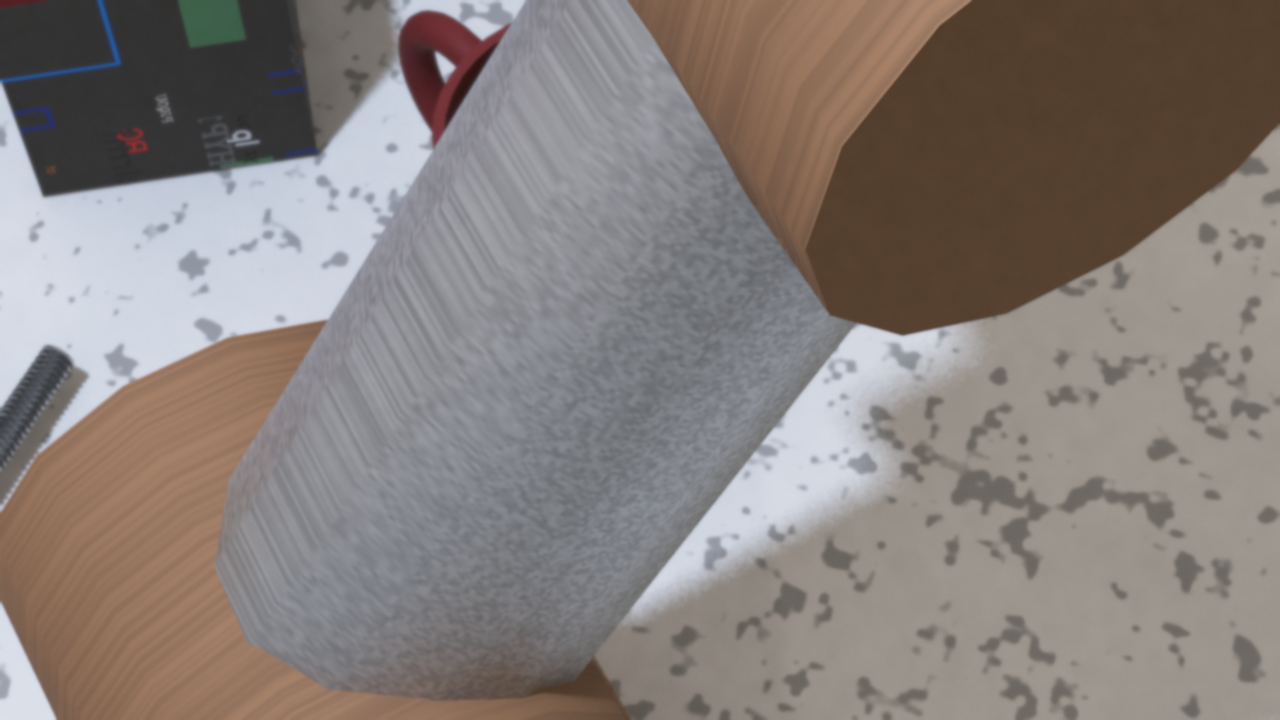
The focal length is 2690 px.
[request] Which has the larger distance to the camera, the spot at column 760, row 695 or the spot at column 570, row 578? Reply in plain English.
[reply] Farther: the spot at column 760, row 695
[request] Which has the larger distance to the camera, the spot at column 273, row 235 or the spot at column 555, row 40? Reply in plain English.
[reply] Farther: the spot at column 273, row 235
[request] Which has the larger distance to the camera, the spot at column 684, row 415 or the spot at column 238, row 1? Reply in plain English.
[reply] Farther: the spot at column 238, row 1
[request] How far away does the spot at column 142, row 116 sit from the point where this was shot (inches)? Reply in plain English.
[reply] Close to 28.9 inches.
